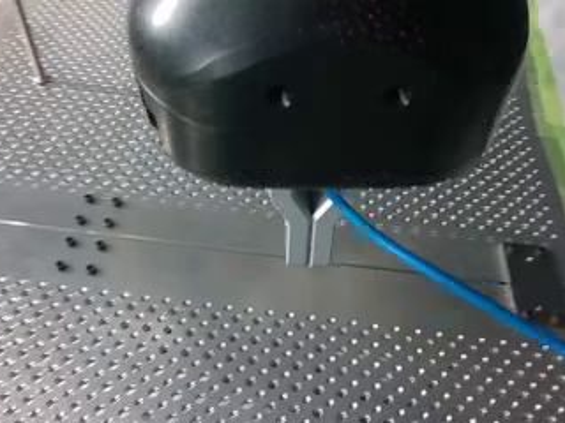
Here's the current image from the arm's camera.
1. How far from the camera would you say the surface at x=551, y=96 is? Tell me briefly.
Roughly 76.5 cm.
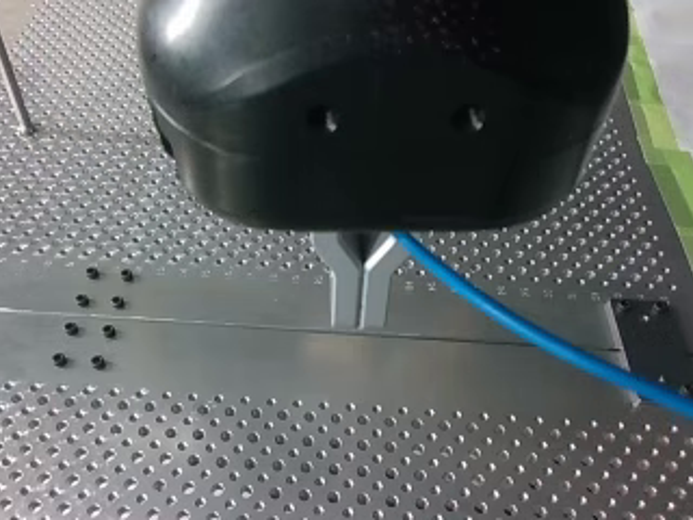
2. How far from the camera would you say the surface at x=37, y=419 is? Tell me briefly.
Roughly 47.1 cm.
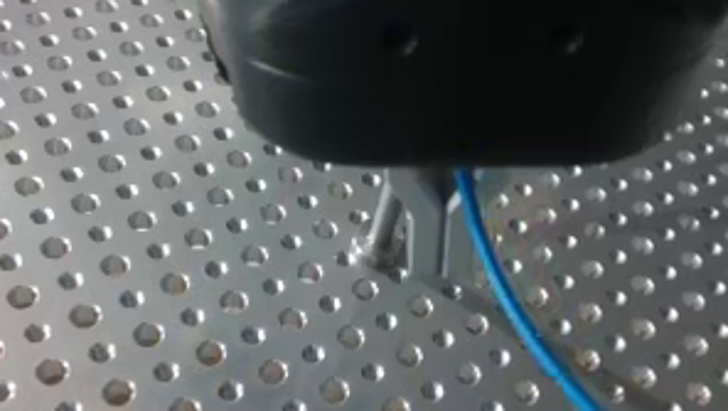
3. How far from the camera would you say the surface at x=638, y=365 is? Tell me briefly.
Roughly 25.8 cm.
